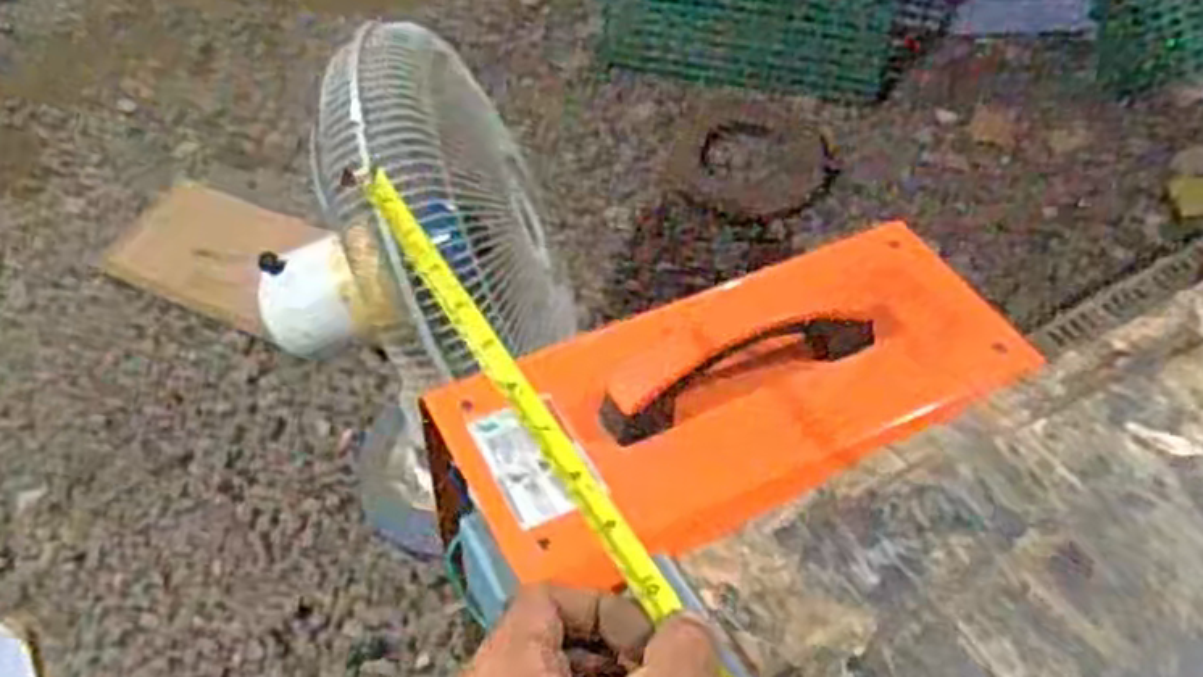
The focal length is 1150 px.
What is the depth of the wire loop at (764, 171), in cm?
174.7
